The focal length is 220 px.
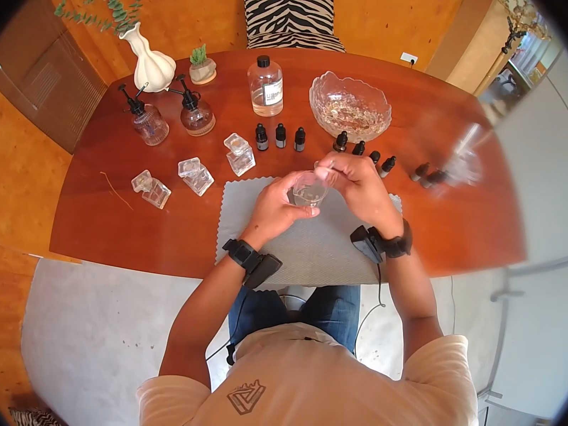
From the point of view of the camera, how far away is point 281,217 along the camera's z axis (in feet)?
1.162

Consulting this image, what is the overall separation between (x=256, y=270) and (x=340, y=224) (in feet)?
0.611

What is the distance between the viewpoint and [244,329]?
53.3cm

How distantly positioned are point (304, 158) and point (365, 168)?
8.68 inches

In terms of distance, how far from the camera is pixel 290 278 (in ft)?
1.281

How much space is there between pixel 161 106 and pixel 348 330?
930mm

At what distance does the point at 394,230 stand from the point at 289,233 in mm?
200

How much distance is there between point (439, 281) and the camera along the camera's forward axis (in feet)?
3.583

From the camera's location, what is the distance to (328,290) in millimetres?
694

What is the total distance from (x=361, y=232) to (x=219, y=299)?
0.251 meters

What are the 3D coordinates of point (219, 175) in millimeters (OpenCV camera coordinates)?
(-137, -82, 454)

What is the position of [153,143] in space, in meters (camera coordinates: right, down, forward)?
(-0.336, -0.185, 0.475)

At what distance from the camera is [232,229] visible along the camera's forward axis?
415 mm

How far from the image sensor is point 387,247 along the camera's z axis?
294mm

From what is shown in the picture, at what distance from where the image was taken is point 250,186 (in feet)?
1.461

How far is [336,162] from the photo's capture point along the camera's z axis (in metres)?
0.285

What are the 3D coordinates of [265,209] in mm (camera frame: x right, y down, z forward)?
(-31, -6, 362)
